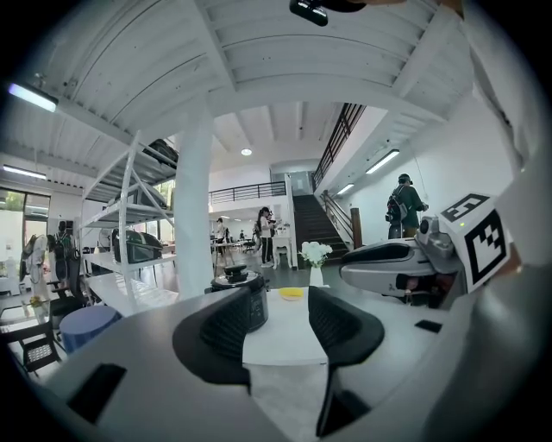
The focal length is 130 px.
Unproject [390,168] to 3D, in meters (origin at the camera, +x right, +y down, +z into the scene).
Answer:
(2.949, -1.421, 2.676)

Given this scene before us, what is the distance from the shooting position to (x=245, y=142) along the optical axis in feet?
21.256

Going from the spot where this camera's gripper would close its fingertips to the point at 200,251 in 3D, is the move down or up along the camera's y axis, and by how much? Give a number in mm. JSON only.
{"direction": "down", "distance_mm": 205}

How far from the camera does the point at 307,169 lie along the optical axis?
6995 mm

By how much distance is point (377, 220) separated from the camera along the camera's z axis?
11.546ft

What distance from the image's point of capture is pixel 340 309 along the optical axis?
0.200 ft

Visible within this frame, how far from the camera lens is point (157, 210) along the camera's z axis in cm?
86.0

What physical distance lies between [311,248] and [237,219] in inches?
268.40

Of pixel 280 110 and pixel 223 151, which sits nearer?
pixel 280 110

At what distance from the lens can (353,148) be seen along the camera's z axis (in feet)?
7.664

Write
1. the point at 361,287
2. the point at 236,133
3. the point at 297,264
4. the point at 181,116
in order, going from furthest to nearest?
the point at 236,133
the point at 297,264
the point at 181,116
the point at 361,287

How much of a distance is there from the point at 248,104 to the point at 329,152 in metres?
3.710

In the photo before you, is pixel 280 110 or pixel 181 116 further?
pixel 280 110

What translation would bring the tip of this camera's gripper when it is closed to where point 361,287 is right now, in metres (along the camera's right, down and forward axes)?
(0.091, 0.023, 0.020)

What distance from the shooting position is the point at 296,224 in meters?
2.877

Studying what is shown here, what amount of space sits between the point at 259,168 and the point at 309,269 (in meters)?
6.163

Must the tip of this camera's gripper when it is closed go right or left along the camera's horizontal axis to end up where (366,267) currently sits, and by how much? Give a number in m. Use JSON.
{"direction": "right", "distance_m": 0.093}

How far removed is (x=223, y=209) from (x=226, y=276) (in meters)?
6.875

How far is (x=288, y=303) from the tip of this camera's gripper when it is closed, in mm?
718

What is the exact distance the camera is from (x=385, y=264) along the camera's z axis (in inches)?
4.58

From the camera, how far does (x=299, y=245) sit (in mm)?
2857

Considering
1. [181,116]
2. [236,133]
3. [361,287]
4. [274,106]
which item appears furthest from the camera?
[236,133]

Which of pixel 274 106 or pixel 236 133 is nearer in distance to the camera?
pixel 274 106

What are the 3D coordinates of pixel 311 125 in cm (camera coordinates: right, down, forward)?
(164.3, -478.6, 546.8)

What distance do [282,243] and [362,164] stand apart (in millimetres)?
3160

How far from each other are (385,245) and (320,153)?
7970 mm

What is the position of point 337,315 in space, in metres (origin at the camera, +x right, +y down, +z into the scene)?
(0.034, 0.053, 0.061)
